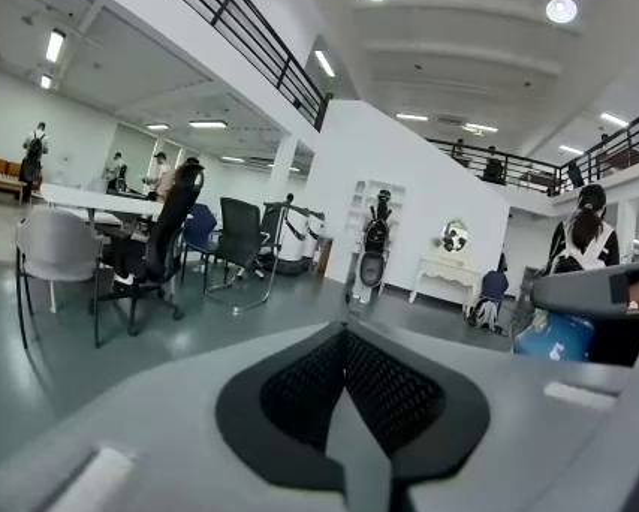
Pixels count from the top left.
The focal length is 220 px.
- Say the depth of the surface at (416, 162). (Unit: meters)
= 3.797
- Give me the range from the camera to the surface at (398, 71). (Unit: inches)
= 216.7
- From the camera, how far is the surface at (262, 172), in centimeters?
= 757.1
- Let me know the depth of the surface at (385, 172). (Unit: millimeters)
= 4019
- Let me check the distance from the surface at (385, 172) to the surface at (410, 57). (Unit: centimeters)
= 442.8
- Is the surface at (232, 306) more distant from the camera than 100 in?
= No.
